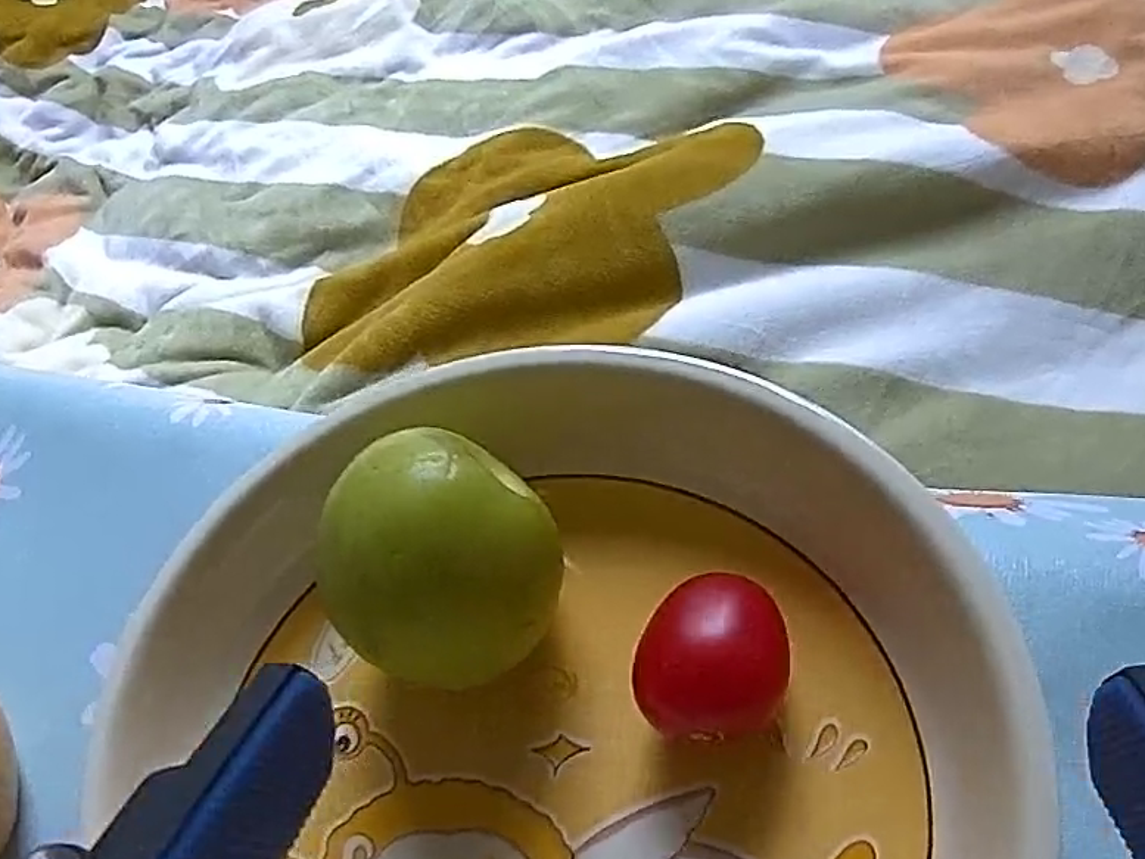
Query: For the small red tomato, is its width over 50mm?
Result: No.
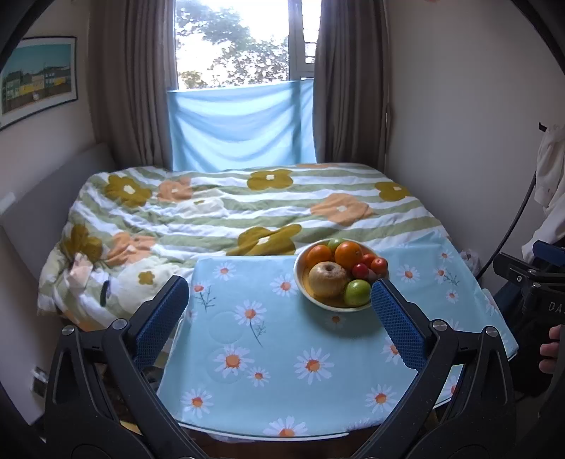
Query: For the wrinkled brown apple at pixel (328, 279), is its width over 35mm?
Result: Yes.
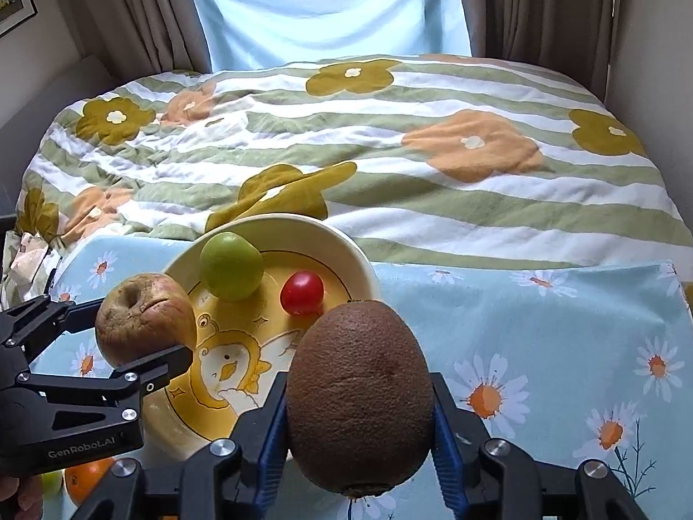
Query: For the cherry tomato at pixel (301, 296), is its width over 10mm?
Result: Yes.
